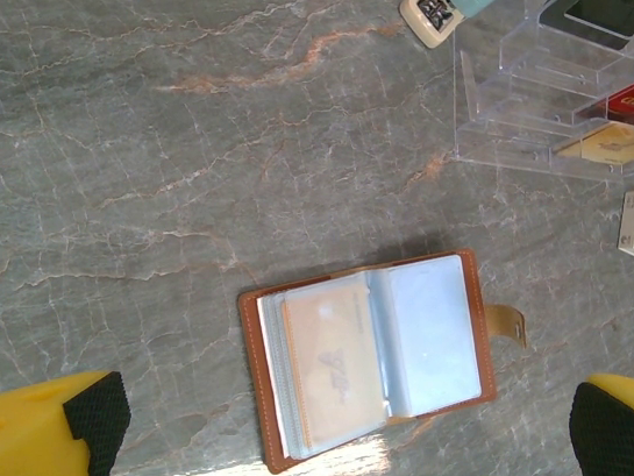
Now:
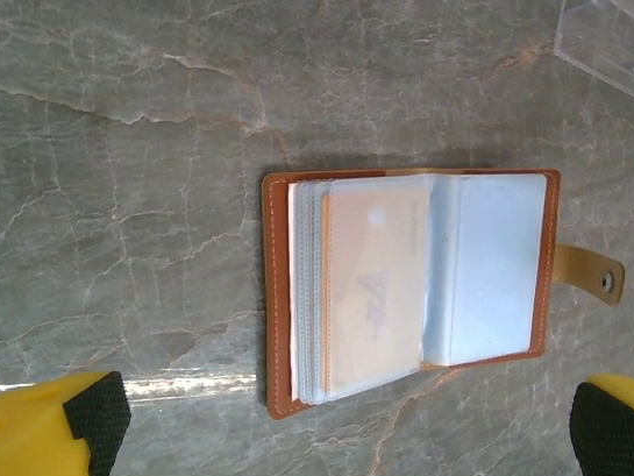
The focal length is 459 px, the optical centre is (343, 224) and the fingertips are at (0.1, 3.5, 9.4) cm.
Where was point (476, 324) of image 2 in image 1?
[428, 379]
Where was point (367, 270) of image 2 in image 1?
[325, 350]
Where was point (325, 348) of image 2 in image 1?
[302, 413]
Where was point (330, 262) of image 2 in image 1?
[295, 348]
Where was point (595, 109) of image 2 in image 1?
[507, 190]
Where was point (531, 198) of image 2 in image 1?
[451, 274]
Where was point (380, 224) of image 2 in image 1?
[329, 314]
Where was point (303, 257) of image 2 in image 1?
[274, 348]
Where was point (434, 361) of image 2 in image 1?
[401, 414]
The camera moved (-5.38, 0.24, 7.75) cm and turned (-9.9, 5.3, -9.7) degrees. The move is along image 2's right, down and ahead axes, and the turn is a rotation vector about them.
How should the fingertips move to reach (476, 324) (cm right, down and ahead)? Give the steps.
Same point in image 1: (428, 379)
Lens distortion: small
Corrected for the turn = (428, 379) rotated by (9.9, -5.3, 9.7) degrees = (363, 302)
Shift in x = 363 − 476 = -113 px
Pixels from centre = 363 − 343 = 20 px
Depth = (focal length × move right − pixels from centre × move ahead) ÷ shift = (459 × (-5.38) − 20 × 7.75) ÷ (-113) = (-2469.42 − 155) ÷ (-113) = -2624.42 ÷ (-113) = 23.2 cm
Right of the camera = (x − centre x) × depth ÷ focal length = (476 − 343) × 23.2 ÷ 459 = 6.7 cm
Down from the camera = (y − centre y) × depth ÷ focal length = (324 − 224) × 23.2 ÷ 459 = 5.1 cm
Offset = (right, down, depth) − fingertips = (6.7, 5.1, 23.2) − (0.1, 3.5, 9.4) = (6.6, 1.6, 13.8) cm
Between the fingers? no
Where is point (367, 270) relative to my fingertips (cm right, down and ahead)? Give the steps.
Same point in image 1: (325, 350)
Lens distortion: small
Corrected for the turn = (325, 350) rotated by (9.9, -5.3, 9.7) degrees = (270, 261)
Shift in x = 270 − 367 = -97 px
Pixels from centre = 270 − 343 = -73 px
Depth = (focal length × move right − pixels from centre × move ahead) ÷ shift = (459 × (-5.38) − (-73) × 7.75) ÷ (-97) = (-2469.42 − (-565.75)) ÷ (-97) = -1903.67 ÷ (-97) = 19.6 cm
Right of the camera = (x − centre x) × depth ÷ focal length = (367 − 343) × 19.6 ÷ 459 = 1.0 cm
Down from the camera = (y − centre y) × depth ÷ focal length = (270 − 224) × 19.6 ÷ 459 = 2.0 cm
Offset = (right, down, depth) − fingertips = (1.0, 2.0, 19.6) − (0.1, 3.5, 9.4) = (0.9, -1.5, 10.2) cm
Between the fingers? no
